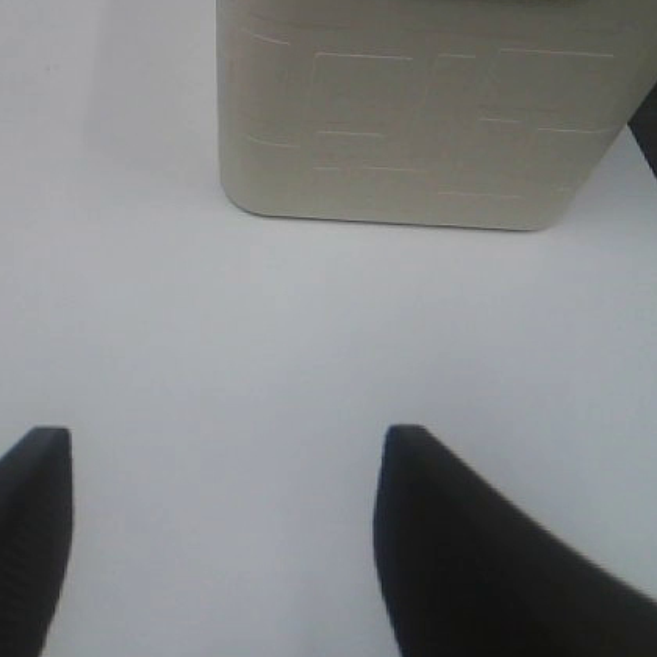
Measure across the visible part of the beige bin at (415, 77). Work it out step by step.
Actual span ≈ 19.7 cm
Opposite edges: (219, 81), (656, 81)
Span in the image = 656 - 219 = 437 px
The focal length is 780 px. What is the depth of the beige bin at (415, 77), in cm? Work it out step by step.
Distance from the camera = focal length × actual span / span in the image = 780 × 19.7 / 437 = 35.2 cm
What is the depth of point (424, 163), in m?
0.407
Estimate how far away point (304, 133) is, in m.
0.392
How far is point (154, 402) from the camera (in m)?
0.383
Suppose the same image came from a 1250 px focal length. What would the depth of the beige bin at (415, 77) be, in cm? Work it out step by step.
Distance from the camera = focal length × actual span / span in the image = 1250 × 19.7 / 437 = 56.4 cm
